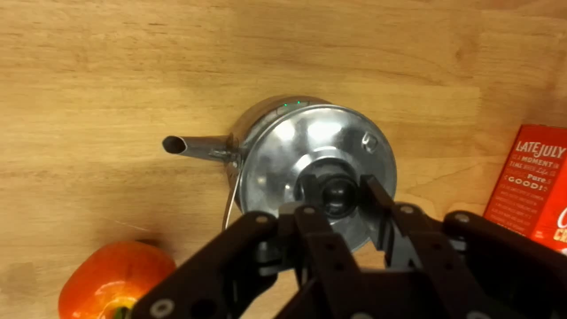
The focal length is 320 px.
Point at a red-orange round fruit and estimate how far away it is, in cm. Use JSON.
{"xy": [126, 267], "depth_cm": 22.8}
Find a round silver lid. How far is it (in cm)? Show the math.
Pixel: (324, 133)
Edge pixels: (242, 168), (389, 144)
Apparent size = √((389 − 242)² + (168 − 144)²) = 149 px
Real size ≈ 8.7 cm
Distance from the camera = focal length × real size ÷ apparent size = 320 × 8.7 ÷ 149 = 18.7 cm
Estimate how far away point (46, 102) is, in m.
0.250
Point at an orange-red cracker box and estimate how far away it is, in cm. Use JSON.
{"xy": [526, 208], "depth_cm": 34.2}
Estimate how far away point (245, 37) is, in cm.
27.6
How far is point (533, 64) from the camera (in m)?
0.360
